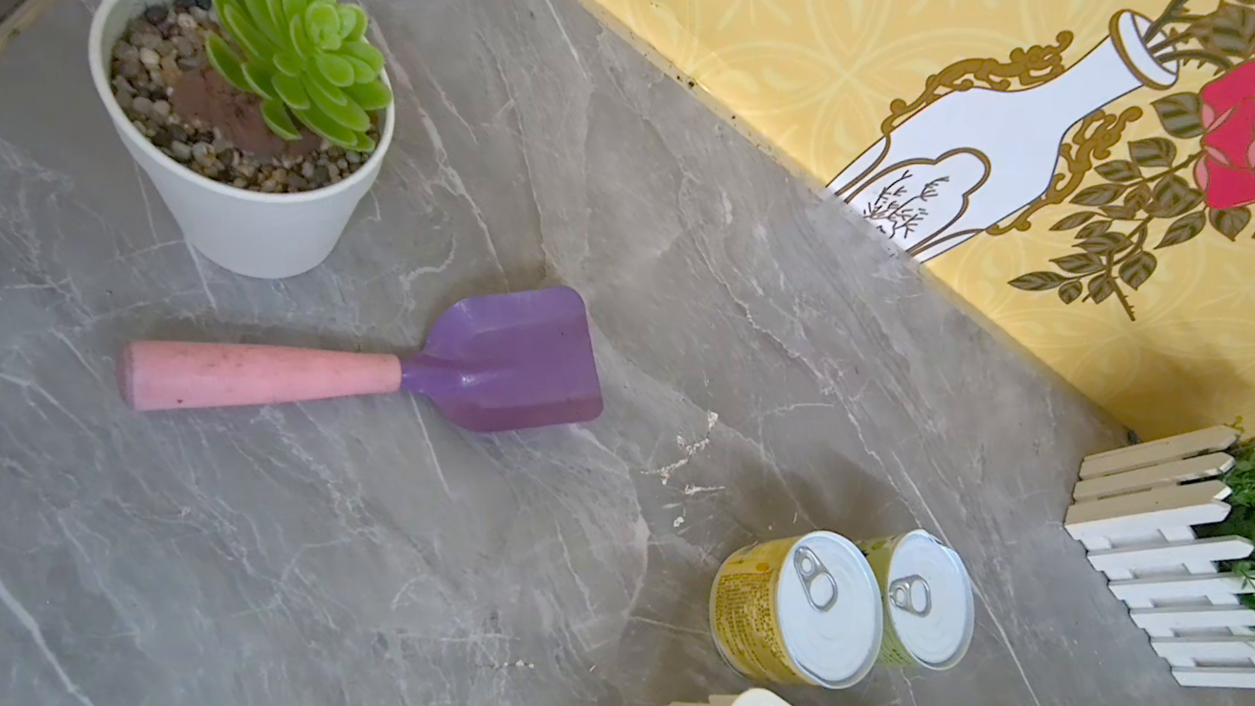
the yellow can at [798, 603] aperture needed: 0.095m
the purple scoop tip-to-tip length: 0.097m
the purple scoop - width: 0.067m
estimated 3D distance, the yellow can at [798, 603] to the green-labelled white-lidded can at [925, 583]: 0.101m
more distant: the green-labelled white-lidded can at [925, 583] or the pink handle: the green-labelled white-lidded can
